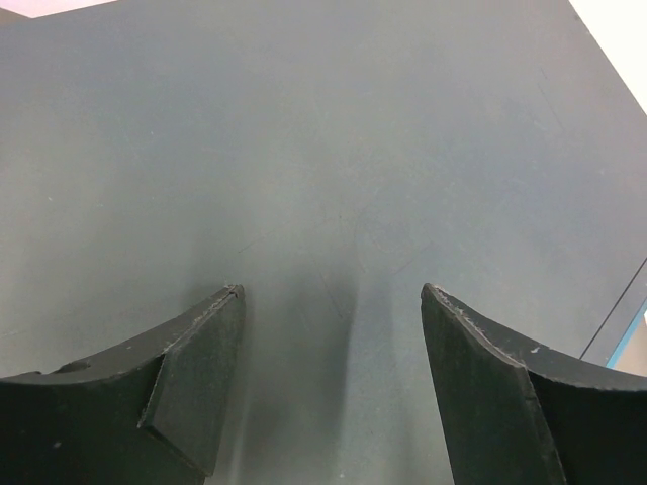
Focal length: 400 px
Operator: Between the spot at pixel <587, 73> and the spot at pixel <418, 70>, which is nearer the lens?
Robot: The spot at pixel <418, 70>.
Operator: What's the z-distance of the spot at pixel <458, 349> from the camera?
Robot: 10.5 centimeters.
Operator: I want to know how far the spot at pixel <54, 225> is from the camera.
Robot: 13.5 centimeters.
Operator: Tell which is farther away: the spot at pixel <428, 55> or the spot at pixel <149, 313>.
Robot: The spot at pixel <428, 55>.
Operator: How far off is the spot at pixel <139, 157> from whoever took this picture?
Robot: 15.2 centimeters.
